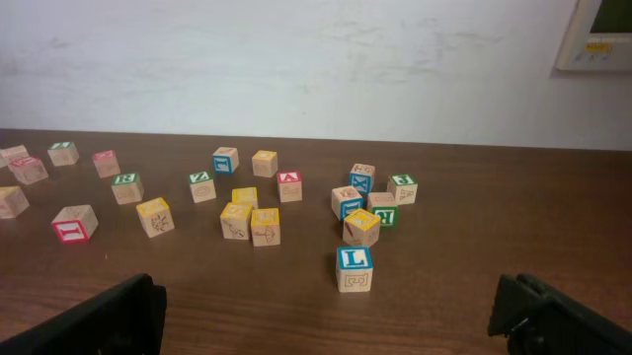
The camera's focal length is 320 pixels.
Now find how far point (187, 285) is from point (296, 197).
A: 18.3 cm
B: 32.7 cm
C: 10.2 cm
A
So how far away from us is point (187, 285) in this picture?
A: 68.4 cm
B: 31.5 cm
B
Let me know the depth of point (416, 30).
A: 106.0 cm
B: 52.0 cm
B
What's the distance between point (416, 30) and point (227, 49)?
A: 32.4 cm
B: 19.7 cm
A
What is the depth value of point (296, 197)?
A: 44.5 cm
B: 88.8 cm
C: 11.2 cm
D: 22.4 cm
A
